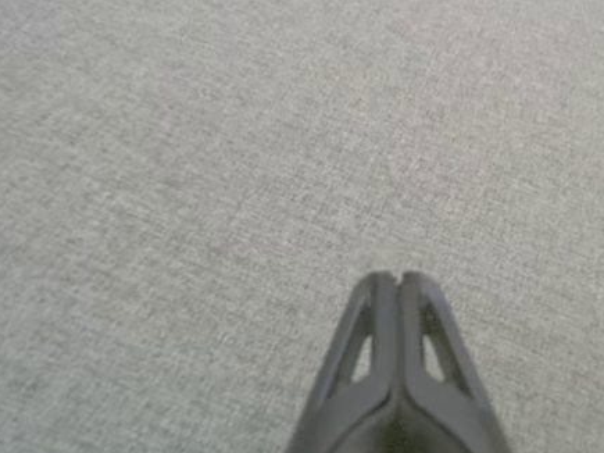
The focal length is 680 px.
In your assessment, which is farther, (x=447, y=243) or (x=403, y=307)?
(x=447, y=243)

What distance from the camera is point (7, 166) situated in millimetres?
163

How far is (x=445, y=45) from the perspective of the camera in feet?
0.775

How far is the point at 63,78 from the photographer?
0.609ft

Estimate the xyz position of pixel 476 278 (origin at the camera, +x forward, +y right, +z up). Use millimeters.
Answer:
(164, 43, -13)

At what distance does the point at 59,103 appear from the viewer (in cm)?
17.8

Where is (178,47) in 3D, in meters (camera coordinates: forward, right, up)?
(0.203, -0.035, 0.051)

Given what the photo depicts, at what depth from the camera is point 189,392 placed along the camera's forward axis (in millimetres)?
134

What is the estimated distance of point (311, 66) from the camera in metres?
0.210

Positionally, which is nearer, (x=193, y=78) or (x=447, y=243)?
(x=447, y=243)

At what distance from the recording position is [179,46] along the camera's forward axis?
204mm

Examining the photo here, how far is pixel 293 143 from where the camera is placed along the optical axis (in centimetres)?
18.4

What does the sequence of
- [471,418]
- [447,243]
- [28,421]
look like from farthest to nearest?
[447,243], [28,421], [471,418]

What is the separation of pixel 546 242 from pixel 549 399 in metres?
0.048

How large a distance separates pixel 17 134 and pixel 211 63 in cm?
5.8

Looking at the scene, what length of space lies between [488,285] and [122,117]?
3.95 inches

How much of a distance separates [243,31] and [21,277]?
10.8cm

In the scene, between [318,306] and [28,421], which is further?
[318,306]

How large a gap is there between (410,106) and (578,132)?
5.8 centimetres

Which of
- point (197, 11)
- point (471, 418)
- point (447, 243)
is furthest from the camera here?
point (197, 11)

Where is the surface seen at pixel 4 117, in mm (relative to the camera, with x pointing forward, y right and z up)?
(173, -70, 26)

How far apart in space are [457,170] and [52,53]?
0.114 m

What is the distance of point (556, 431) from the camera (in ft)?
0.458
